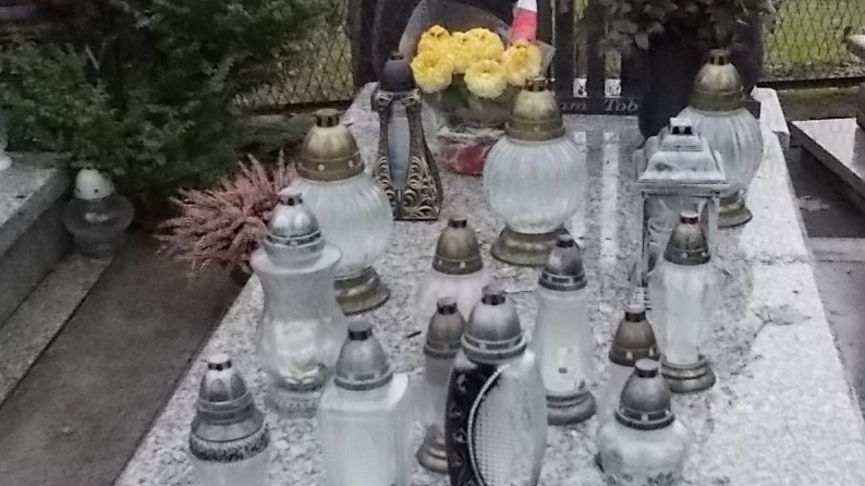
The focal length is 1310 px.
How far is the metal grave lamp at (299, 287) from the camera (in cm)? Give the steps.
Endpoints: (290, 186), (306, 416)
Real size ≈ 32.0 cm
Size in the image = sqrt((306 - 290)^2 + (416 - 186)^2) = 231 px
Depth = focal length * real size / size in the image = 1310 * 32.0 / 231 = 181.5 cm
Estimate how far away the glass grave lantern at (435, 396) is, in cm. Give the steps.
Endpoints: (449, 297), (426, 469)
Real size ≈ 24.2 cm
Size in the image = sqrt((449 - 426)^2 + (469 - 297)^2) = 174 px
Depth = focal length * real size / size in the image = 1310 * 24.2 / 174 = 182.2 cm
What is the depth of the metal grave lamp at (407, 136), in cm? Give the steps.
Endpoints: (391, 52), (433, 221)
Real size ≈ 35.8 cm
Size in the image = sqrt((433 - 391)^2 + (221 - 52)^2) = 174 px
Depth = focal length * real size / size in the image = 1310 * 35.8 / 174 = 269.5 cm
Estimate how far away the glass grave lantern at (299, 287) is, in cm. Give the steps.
Endpoints: (289, 186), (305, 415)
Real size ≈ 31.8 cm
Size in the image = sqrt((305 - 289)^2 + (415 - 186)^2) = 230 px
Depth = focal length * real size / size in the image = 1310 * 31.8 / 230 = 181.1 cm
